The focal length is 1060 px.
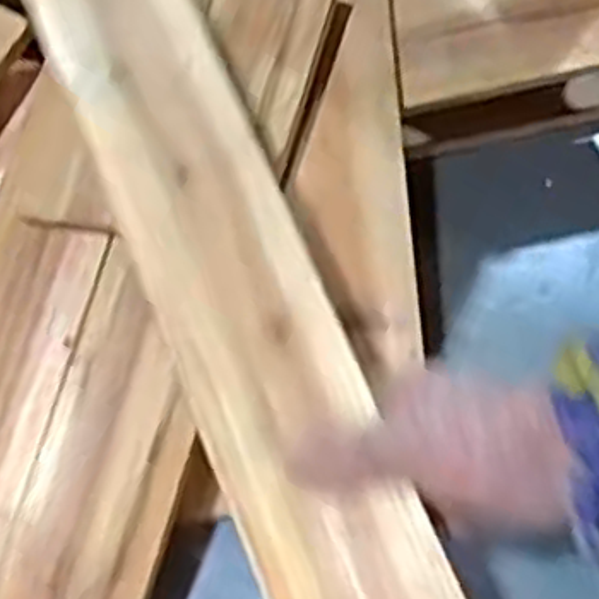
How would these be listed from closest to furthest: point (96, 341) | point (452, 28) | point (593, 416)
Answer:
point (593, 416) < point (96, 341) < point (452, 28)

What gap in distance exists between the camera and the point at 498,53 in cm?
63.6

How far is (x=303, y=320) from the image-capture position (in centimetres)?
49.4

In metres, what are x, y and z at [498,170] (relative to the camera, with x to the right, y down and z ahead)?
(0.136, -0.088, 0.726)

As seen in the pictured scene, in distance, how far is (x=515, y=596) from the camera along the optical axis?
58.2 cm

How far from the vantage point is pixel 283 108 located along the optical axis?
596 mm

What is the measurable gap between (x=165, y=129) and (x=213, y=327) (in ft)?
0.347

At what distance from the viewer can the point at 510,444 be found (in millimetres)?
448

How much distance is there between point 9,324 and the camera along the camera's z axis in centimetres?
58.4

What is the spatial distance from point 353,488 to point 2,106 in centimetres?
34.6

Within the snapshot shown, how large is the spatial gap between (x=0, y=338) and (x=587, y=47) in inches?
15.32

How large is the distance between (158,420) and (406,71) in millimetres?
256

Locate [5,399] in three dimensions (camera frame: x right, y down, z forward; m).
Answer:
(-0.159, 0.054, 0.575)

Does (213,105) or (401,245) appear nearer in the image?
(213,105)

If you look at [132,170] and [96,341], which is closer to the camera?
[132,170]

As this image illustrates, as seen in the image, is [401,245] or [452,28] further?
[452,28]

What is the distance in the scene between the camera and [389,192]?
608 millimetres

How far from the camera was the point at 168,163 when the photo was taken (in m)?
0.519

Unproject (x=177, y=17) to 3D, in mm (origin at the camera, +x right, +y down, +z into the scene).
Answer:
(-63, -144, 546)

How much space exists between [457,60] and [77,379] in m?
0.292

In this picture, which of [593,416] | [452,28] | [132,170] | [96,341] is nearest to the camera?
[593,416]

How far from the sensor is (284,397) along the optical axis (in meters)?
0.480

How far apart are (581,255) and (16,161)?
0.352m
